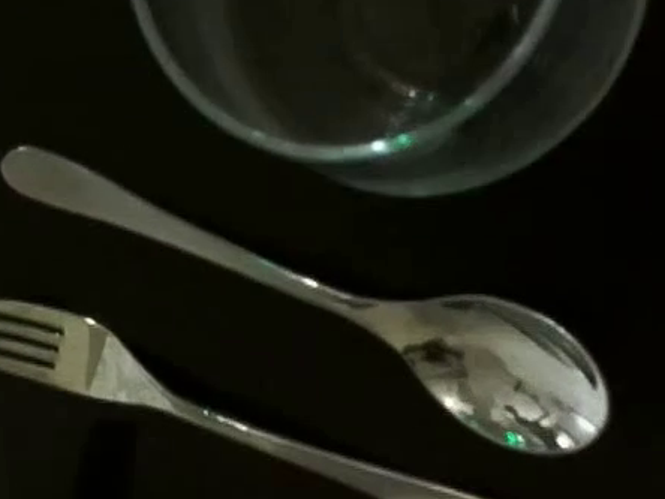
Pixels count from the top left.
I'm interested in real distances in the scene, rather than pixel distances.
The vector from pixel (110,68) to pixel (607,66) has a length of 13.5 cm.
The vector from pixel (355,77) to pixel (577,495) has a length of 11.8 cm.
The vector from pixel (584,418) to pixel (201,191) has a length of 11.4 cm.
